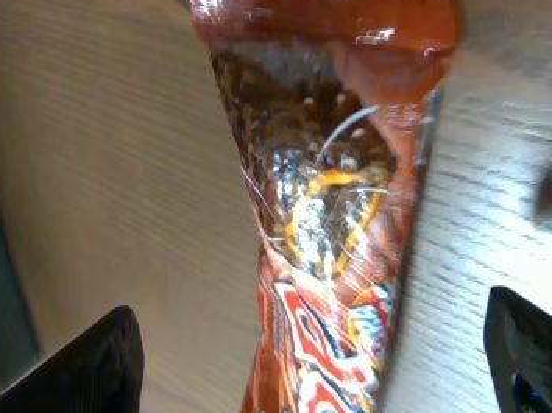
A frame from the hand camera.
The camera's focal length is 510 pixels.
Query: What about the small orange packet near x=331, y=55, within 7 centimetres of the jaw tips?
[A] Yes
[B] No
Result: A
